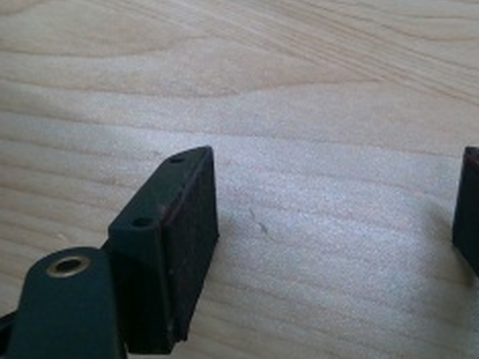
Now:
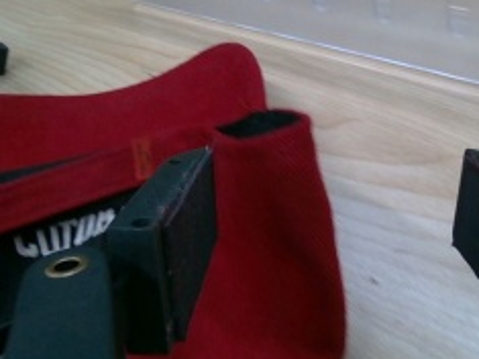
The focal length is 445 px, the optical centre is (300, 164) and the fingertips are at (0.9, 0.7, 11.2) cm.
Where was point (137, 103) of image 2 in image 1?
out of view
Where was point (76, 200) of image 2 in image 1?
out of view
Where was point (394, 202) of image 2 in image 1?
[103, 112]
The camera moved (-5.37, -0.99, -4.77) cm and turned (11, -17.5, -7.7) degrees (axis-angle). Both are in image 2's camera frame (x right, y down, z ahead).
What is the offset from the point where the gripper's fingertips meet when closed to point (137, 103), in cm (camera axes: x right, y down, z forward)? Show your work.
In image 1: out of view, so can't triangulate
Depth ≈ 24.2 cm
Right of the camera = (x − centre x) × depth ÷ focal length = (137 − 300) × 24.2 ÷ 445 = -8.9 cm
Down from the camera = (y − centre y) × depth ÷ focal length = (103 − 164) × 24.2 ÷ 445 = -3.3 cm
Offset = (right, down, depth) − fingertips = (-8.9, -3.3, 24.2) − (0.9, 0.7, 11.2) = (-9.8, -4.0, 13.0) cm
Between the fingers? no
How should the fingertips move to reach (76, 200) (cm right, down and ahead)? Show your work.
In image 1: out of view, so can't triangulate
Depth ≈ 19.0 cm
Right of the camera = (x − centre x) × depth ÷ focal length = (76 − 300) × 19.0 ÷ 445 = -9.6 cm
Down from the camera = (y − centre y) × depth ÷ focal length = (200 − 164) × 19.0 ÷ 445 = 1.5 cm
Offset = (right, down, depth) − fingertips = (-9.6, 1.5, 19.0) − (0.9, 0.7, 11.2) = (-10.5, 0.8, 7.8) cm
Between the fingers? no
